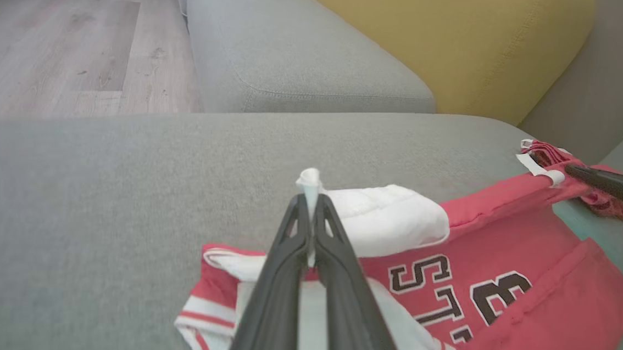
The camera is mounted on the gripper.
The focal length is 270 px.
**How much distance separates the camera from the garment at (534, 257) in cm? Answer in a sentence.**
From where the picture was taken, the garment at (534, 257) is about 27.3 cm away.

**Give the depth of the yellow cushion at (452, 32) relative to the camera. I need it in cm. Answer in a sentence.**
From the look of it, the yellow cushion at (452, 32) is 72.0 cm from the camera.

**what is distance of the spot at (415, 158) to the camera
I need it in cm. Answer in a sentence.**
Seen from the camera, the spot at (415, 158) lies at a depth of 35.9 cm.

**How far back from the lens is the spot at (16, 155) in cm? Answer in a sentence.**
Looking through the camera, the spot at (16, 155) is about 22.8 cm away.

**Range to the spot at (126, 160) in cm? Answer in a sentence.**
In camera coordinates, the spot at (126, 160) has a depth of 25.0 cm.

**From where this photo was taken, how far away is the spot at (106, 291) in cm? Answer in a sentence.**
The picture puts the spot at (106, 291) at a depth of 16.4 cm.

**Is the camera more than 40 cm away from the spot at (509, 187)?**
no

